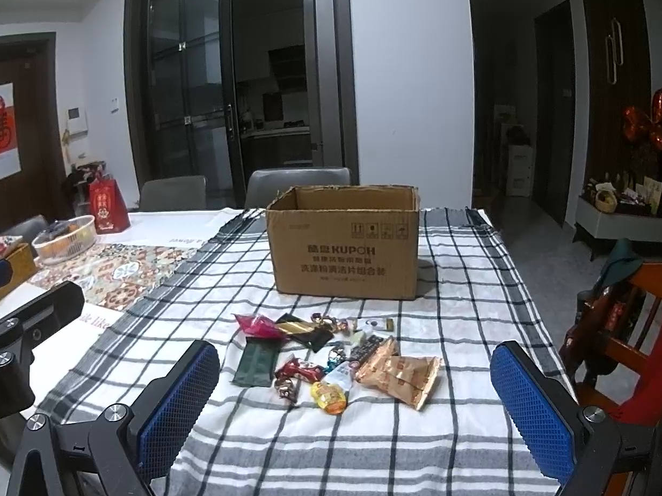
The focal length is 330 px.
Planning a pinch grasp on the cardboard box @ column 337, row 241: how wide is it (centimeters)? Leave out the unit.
22.7
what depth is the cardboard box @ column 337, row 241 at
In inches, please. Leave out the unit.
19.3
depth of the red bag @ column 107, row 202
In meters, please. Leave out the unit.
0.888
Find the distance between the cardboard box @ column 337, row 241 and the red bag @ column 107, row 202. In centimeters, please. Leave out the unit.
91.7
